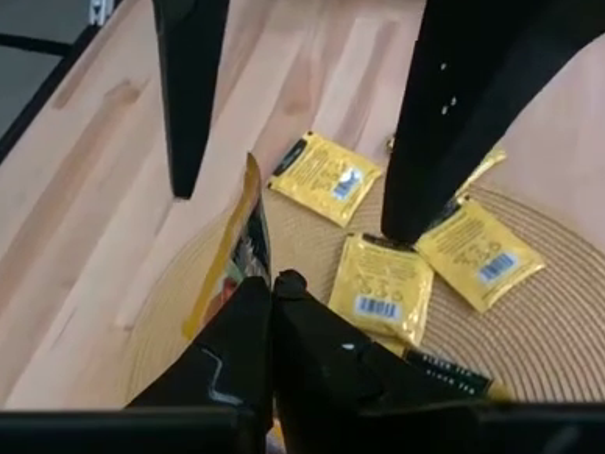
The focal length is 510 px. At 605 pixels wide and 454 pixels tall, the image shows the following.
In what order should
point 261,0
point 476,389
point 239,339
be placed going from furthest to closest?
point 261,0 > point 476,389 > point 239,339

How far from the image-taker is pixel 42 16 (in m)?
1.890

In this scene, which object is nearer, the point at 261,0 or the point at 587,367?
the point at 587,367

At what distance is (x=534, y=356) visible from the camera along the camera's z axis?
1.147 ft

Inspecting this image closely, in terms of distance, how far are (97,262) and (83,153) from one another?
0.398 ft

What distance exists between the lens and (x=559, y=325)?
14.16 inches

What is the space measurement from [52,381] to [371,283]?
9.43 inches

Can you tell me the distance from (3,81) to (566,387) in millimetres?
1949

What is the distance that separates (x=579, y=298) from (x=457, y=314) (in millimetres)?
80

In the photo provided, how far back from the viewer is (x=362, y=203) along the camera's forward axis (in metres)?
0.413

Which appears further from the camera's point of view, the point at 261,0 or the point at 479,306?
the point at 261,0

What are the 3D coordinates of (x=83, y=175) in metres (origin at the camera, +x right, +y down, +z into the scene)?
(-0.199, -0.047, 0.440)

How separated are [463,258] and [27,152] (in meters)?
0.396

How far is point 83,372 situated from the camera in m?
0.348

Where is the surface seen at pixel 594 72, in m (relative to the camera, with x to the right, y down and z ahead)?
(0.250, -0.134, 0.475)

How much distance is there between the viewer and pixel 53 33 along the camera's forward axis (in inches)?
71.92

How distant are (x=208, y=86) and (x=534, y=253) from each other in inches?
13.20

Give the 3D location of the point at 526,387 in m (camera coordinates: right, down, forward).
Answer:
(0.137, 0.100, 0.340)

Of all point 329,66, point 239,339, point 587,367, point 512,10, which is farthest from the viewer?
point 329,66

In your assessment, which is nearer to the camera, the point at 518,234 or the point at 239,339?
the point at 239,339

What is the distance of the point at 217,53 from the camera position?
0.324 ft

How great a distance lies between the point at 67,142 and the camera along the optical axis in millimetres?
461

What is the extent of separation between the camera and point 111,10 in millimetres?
558
